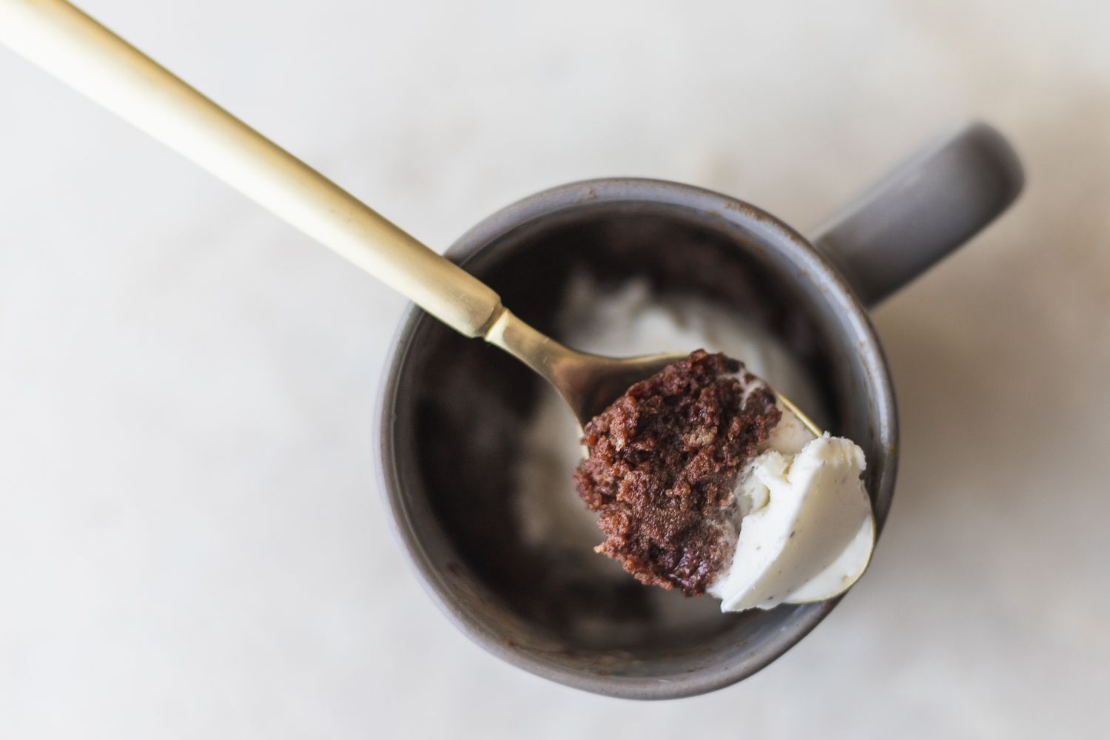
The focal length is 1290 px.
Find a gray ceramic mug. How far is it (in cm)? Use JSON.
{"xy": [677, 253], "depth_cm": 22.7}
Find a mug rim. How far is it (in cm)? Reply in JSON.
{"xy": [630, 195], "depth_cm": 20.1}
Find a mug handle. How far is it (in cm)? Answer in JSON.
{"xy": [921, 210], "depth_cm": 19.9}
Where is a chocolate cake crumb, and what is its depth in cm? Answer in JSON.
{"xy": [675, 469], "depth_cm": 20.6}
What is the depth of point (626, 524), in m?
0.205
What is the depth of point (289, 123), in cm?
24.6
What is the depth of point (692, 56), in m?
0.245
